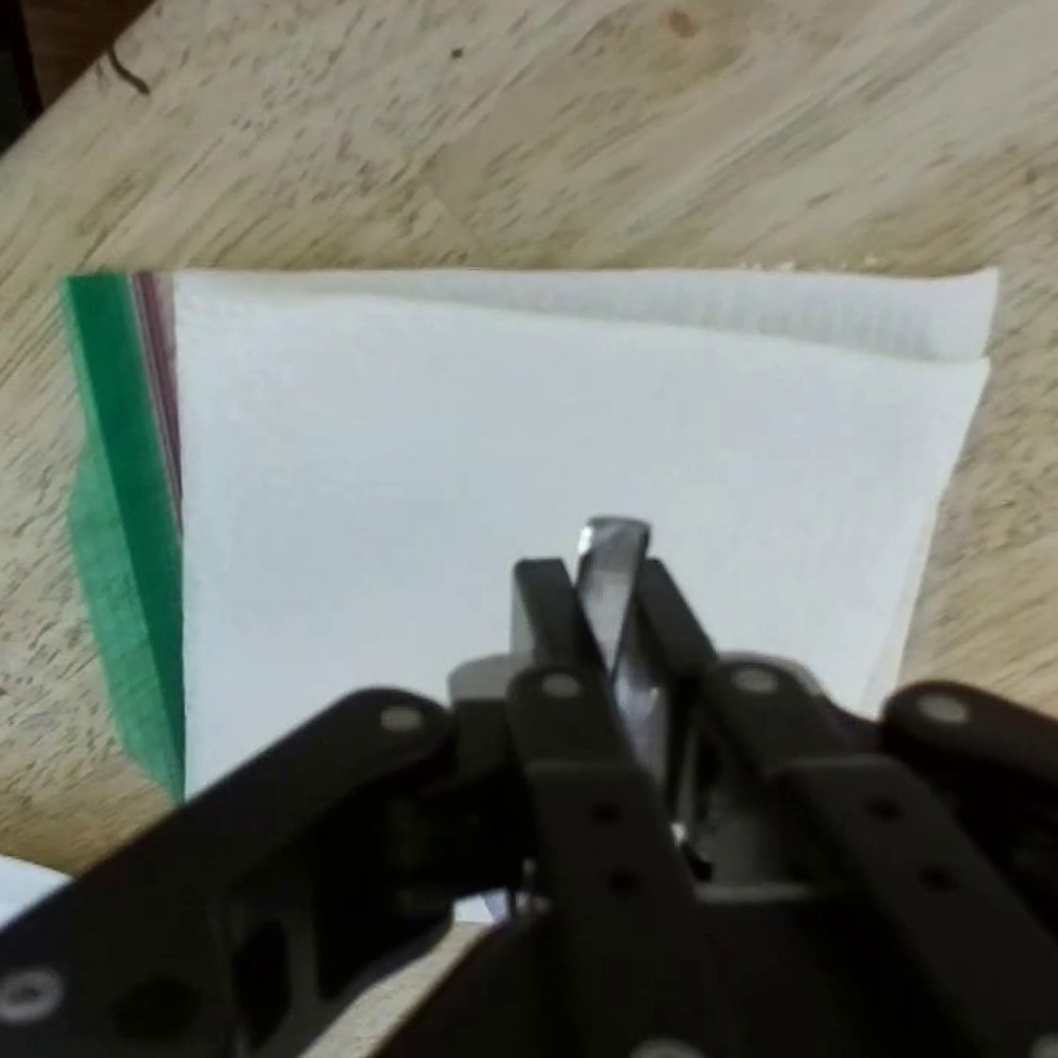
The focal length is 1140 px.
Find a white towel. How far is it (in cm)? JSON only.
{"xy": [438, 410], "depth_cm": 21.3}
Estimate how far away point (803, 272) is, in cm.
19.7
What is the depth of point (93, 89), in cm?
19.9
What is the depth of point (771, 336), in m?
0.202
